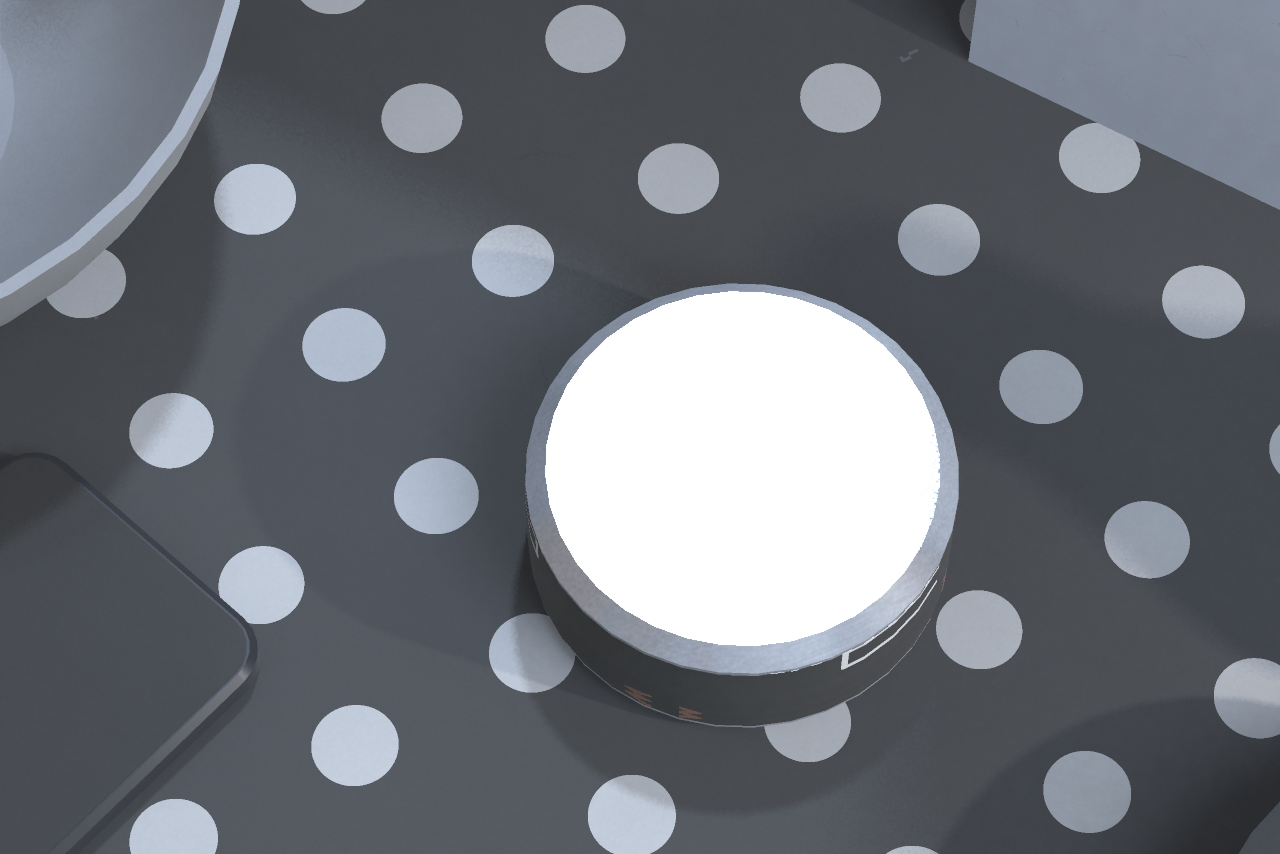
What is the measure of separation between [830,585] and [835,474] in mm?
24

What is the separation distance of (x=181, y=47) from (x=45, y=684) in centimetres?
13.6

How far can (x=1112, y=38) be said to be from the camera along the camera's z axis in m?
0.837

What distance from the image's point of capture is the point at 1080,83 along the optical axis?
0.858 m

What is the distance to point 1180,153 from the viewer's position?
33.85 inches

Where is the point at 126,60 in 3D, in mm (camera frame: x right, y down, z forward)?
(-108, -77, 855)

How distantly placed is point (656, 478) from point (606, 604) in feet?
0.092

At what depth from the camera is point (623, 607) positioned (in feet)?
2.552

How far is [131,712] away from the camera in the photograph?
79.7 centimetres

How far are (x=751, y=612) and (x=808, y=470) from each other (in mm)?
32

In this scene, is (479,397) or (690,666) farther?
(479,397)

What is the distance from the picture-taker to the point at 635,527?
78.5cm

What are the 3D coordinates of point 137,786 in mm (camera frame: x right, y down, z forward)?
(-98, 70, 793)

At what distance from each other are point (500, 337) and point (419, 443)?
0.097 feet

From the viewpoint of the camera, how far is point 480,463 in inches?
32.70

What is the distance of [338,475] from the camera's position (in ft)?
2.721

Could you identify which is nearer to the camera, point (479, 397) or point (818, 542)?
point (818, 542)

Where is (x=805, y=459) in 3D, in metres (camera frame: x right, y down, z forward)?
(0.032, 0.006, 0.792)

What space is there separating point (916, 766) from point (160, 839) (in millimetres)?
149

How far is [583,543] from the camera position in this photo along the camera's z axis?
30.86 inches
